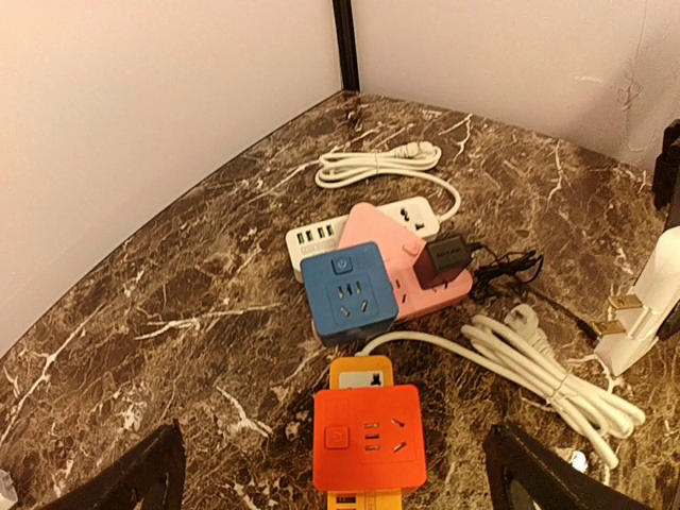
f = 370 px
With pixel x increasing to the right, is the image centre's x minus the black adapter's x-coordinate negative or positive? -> Negative
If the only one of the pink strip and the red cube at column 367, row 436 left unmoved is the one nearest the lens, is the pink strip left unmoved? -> No
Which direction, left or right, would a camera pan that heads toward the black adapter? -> Right
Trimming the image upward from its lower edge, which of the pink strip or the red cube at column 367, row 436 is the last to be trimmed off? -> The pink strip
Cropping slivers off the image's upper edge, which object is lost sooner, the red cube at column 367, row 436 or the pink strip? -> The pink strip
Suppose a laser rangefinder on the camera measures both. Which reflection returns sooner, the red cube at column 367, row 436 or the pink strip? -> The red cube
